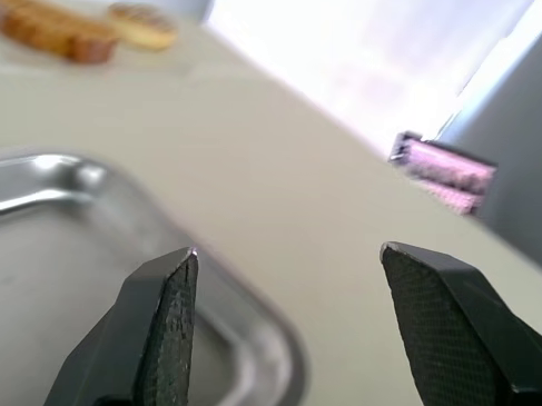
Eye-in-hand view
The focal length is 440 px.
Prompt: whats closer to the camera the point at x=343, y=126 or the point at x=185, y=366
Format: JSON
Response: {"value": "point at x=185, y=366"}

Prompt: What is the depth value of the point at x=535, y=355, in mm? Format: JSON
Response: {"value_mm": 62}

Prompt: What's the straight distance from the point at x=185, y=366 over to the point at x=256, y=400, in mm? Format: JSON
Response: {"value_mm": 141}

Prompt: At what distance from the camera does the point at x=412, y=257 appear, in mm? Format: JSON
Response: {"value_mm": 90}

